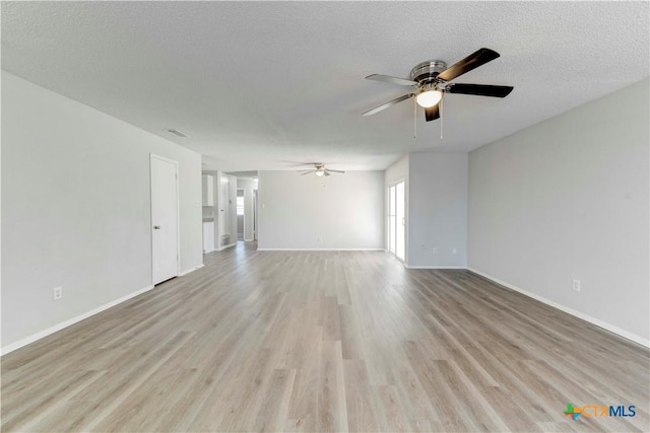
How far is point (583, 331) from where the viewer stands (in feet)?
8.32

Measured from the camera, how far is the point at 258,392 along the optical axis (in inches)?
66.0

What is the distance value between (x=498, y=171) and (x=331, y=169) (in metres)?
4.10

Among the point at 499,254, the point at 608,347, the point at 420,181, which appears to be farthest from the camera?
the point at 420,181

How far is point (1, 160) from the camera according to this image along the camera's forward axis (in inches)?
83.9

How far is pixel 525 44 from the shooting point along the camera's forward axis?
5.86 ft

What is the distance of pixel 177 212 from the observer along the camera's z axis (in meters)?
4.59

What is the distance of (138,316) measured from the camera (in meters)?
2.90

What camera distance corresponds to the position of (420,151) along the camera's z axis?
17.0 feet

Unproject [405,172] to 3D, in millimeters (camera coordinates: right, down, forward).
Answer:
(1821, -985, 5617)

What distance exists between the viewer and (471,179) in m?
5.13

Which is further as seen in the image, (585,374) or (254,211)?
(254,211)

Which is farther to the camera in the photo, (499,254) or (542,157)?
(499,254)

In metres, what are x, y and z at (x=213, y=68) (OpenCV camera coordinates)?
(-0.93, -1.24, 2.09)

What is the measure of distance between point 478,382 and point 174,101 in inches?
150

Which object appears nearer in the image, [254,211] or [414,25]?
[414,25]

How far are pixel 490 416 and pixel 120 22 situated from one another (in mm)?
3333

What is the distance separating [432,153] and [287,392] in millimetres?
5067

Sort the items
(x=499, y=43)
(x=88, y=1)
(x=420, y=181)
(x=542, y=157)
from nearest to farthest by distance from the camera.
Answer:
(x=88, y=1)
(x=499, y=43)
(x=542, y=157)
(x=420, y=181)

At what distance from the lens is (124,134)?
344 cm

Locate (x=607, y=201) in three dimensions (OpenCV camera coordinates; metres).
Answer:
(2.95, -0.16, 2.60)

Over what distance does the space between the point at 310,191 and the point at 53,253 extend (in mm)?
5780

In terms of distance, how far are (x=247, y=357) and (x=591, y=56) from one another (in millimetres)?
3640
